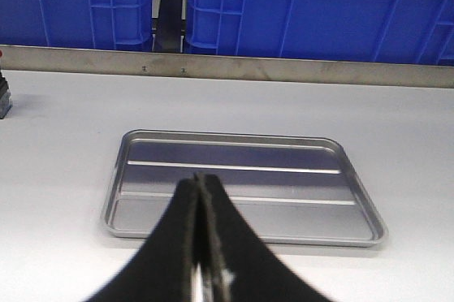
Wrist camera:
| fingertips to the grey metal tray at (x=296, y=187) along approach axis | 0.221 m |
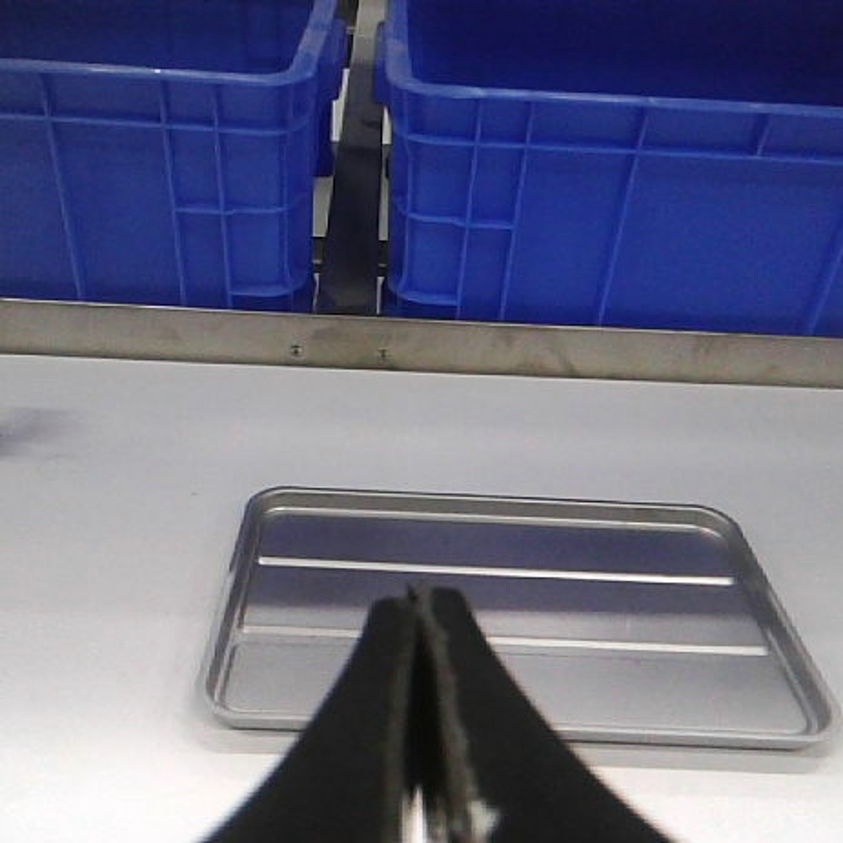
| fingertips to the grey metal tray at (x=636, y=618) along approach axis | 0.221 m |
